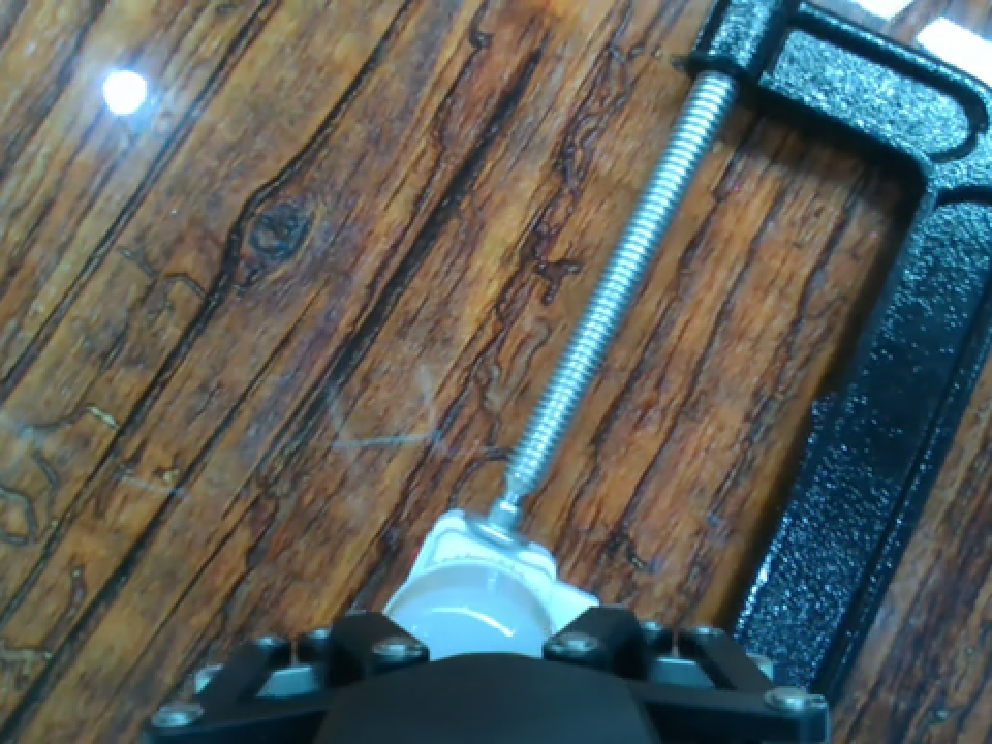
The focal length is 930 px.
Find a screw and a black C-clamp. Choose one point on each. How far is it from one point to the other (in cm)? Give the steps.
Screw: pixel (711, 96), depth ≈ 31.9 cm
Black C-clamp: pixel (821, 71), depth ≈ 32.2 cm
Offset across the image ≈ 3.9 cm
Depth offset = 32.2 - 31.9 = 0.3 cm
Straight-line distance = √(offset across the image² + depth offset²) = √(3.9² + 0.3²) = 3.9 cm
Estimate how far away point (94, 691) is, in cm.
33.5
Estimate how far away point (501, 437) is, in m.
0.336
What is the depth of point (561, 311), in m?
0.338
